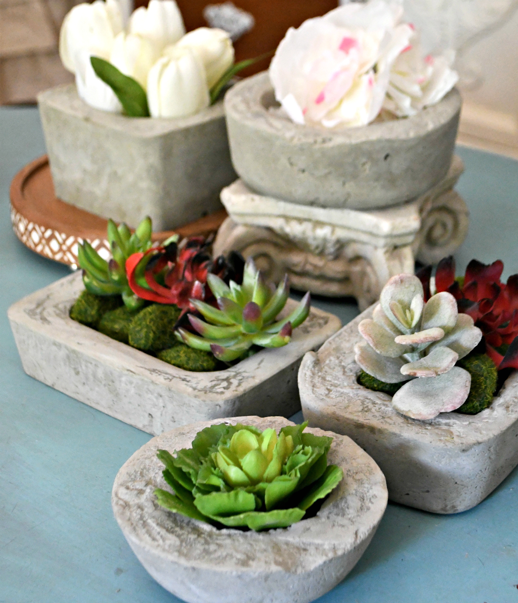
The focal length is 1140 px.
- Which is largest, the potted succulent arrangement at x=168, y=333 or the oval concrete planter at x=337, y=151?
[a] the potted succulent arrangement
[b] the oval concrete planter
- [a]
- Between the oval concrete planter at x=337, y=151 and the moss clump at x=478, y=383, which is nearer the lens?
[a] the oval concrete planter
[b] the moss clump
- [b]
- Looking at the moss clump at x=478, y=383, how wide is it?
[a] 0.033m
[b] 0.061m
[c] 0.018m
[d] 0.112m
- [a]
